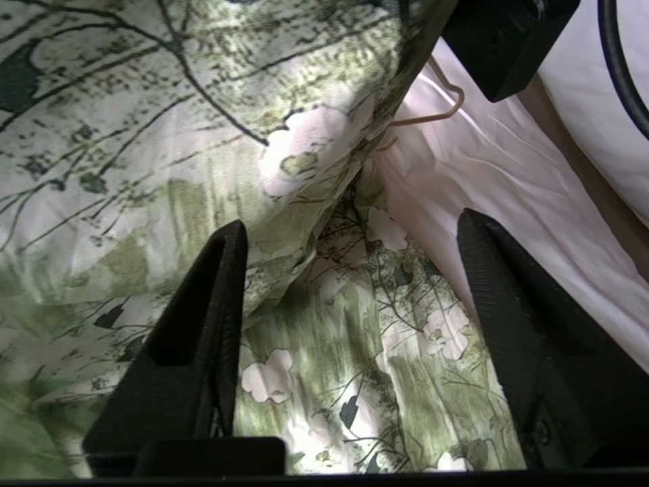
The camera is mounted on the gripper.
<question>What's the camera depth reading for the spot at pixel [359, 251] (m)?</question>
<answer>0.404 m.</answer>
<question>Depth of the spot at pixel [334, 360] from the viewer (m)?</question>
<answer>0.353 m.</answer>
<question>What's the distance to the spot at pixel [372, 276] from the camera position (m)?</question>
<answer>0.387 m.</answer>
<question>Say the depth of the spot at pixel [353, 462]. [m]</question>
<answer>0.315 m.</answer>
<question>Distance of the spot at pixel [334, 360] relative to the spot at pixel [362, 279] (m)?</question>
<answer>0.074 m.</answer>
<question>Quick one: depth of the spot at pixel [362, 279] (m)?</question>
<answer>0.382 m.</answer>
<question>In this picture, how far from the camera is the spot at pixel [460, 104] (m)?</question>
<answer>0.530 m.</answer>
